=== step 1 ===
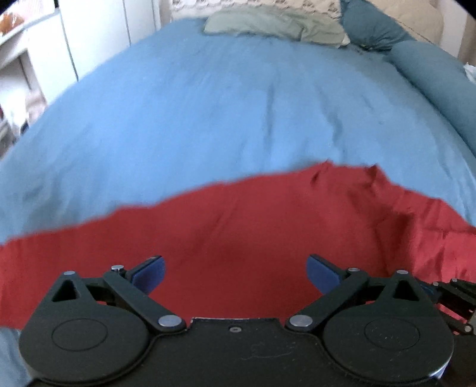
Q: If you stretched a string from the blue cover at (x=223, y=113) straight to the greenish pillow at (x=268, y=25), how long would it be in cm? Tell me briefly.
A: Around 74.1 centimeters.
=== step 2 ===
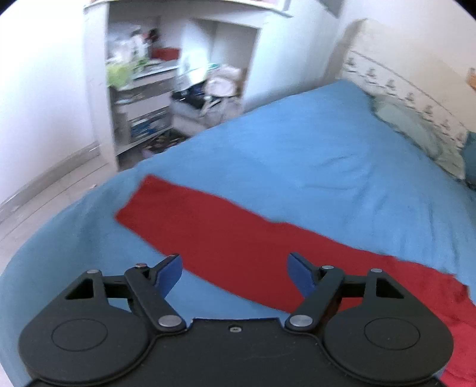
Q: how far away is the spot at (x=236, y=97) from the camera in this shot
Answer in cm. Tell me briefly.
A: Its depth is about 82.6 centimeters.
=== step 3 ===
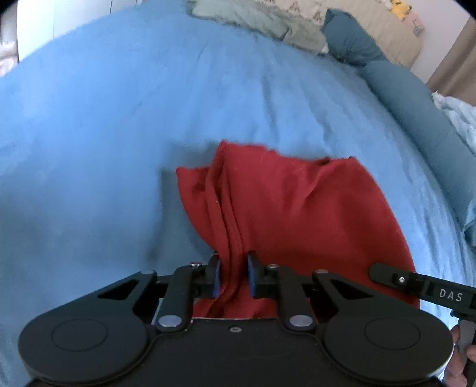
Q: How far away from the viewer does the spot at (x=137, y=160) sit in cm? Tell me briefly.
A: Approximately 21.0 centimeters.
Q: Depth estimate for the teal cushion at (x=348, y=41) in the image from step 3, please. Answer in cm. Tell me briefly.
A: 90.2 centimeters from the camera.
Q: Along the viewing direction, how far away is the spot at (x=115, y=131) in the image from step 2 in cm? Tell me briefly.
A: I'd estimate 83.4 centimeters.
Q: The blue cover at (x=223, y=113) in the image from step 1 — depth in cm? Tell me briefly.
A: 36.7 centimeters from the camera.
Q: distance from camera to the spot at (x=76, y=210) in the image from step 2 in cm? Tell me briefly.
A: It's roughly 27.1 centimeters from the lens.
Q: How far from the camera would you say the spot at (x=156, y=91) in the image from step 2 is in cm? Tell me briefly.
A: Estimated at 82.2 centimeters.
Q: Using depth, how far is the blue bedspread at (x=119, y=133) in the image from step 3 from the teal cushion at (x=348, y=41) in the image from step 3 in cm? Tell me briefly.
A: 137.0 centimeters
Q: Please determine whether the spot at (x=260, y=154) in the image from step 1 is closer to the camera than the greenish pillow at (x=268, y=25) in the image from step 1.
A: Yes
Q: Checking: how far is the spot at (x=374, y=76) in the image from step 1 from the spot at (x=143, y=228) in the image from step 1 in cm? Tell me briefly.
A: Estimated: 81.4 centimeters.
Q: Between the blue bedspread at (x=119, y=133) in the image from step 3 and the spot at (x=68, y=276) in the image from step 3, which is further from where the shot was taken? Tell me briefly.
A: The blue bedspread at (x=119, y=133) in the image from step 3 lies farther out.
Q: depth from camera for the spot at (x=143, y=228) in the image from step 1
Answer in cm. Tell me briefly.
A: Around 22.2 centimeters.
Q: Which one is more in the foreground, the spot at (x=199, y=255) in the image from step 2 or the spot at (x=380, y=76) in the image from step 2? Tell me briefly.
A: The spot at (x=199, y=255) in the image from step 2.
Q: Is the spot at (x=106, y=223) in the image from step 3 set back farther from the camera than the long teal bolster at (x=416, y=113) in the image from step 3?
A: No
